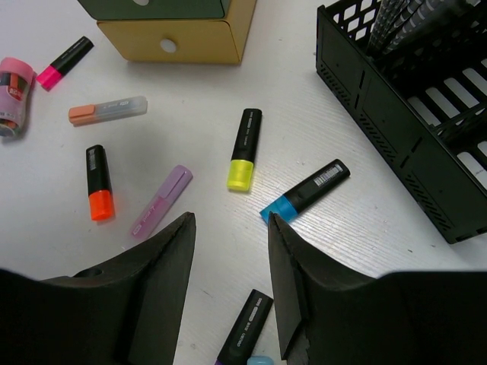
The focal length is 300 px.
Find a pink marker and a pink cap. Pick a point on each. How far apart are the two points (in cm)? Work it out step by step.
Pink marker: at (179, 176), depth ≈ 35.4 cm
Pink cap: at (12, 65), depth ≈ 45.8 cm
Difference across the image ≈ 33.4 cm
Depth difference = 45.8 − 35.4 = 10.4 cm
Total distance = √(difference across the image² + depth difference²) = √(33.4² + 10.4²) = 35.0 cm
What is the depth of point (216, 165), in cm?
36.6
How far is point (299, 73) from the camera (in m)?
0.39
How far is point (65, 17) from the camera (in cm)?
52.9
